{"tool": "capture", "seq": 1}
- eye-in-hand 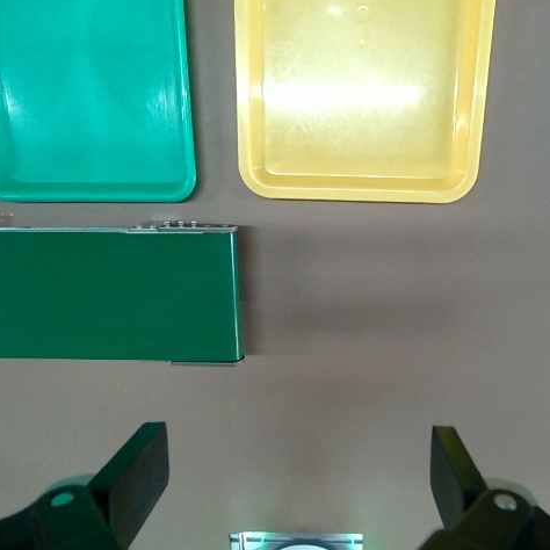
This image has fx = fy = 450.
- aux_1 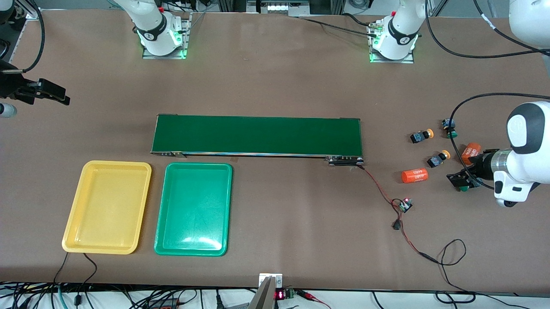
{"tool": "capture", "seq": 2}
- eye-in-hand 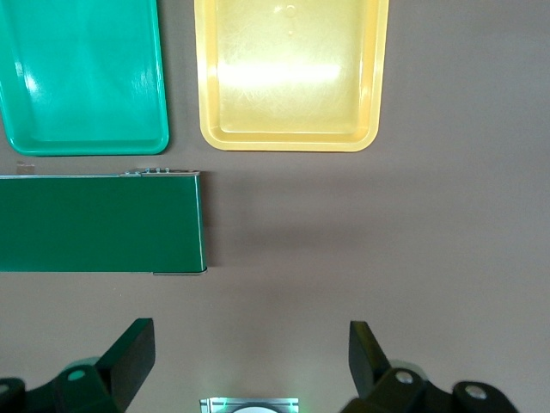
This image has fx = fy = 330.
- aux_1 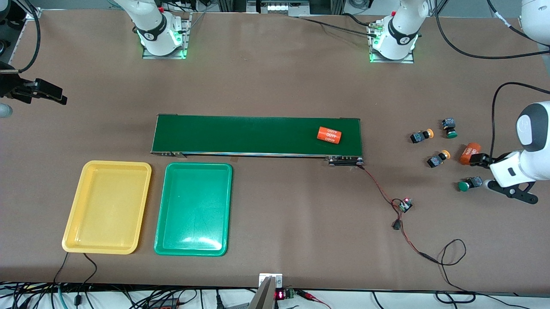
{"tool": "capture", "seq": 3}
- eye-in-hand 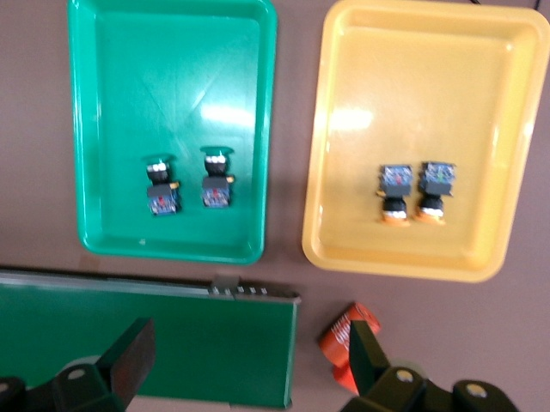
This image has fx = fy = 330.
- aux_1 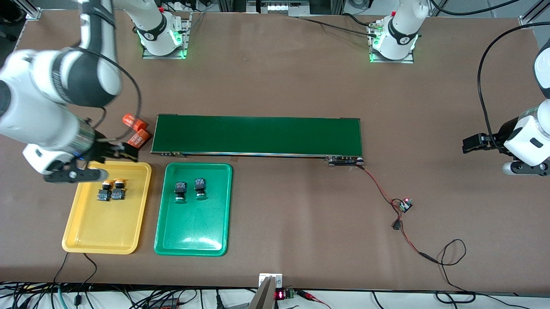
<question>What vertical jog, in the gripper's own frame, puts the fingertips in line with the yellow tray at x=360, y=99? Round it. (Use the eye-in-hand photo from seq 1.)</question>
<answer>0.21 meters up.</answer>
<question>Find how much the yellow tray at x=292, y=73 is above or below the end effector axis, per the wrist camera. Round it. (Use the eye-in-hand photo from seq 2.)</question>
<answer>0.22 meters up.</answer>
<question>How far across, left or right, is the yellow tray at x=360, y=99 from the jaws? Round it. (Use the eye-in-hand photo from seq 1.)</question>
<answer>0.04 meters right.</answer>
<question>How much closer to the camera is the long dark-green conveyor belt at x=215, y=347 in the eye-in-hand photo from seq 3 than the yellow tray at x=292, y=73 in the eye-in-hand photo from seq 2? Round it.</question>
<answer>0.07 meters.</answer>
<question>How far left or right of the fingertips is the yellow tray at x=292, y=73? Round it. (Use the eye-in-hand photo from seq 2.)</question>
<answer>0.04 meters right.</answer>
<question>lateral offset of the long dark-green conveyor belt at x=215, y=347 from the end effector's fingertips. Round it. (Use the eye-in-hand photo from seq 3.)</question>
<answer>0.07 meters left.</answer>
